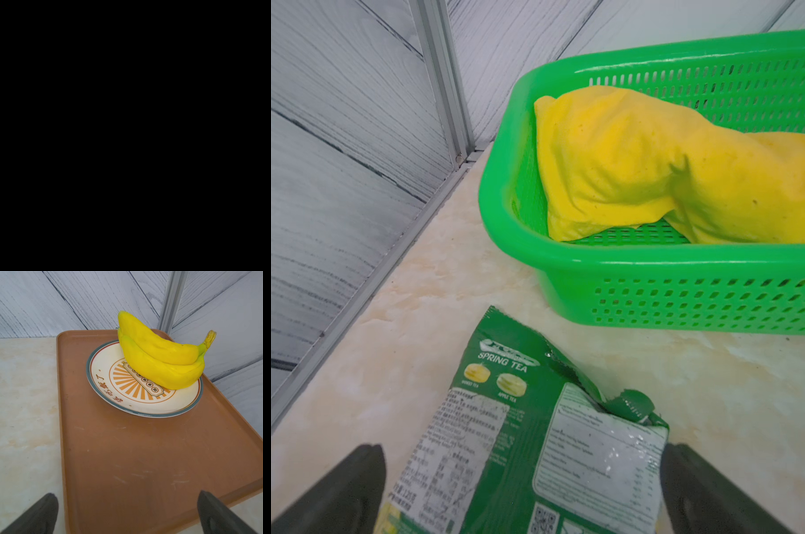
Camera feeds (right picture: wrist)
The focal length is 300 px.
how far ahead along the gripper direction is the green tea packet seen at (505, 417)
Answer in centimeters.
4.4 centimeters

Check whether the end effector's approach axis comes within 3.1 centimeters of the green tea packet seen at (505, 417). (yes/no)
No

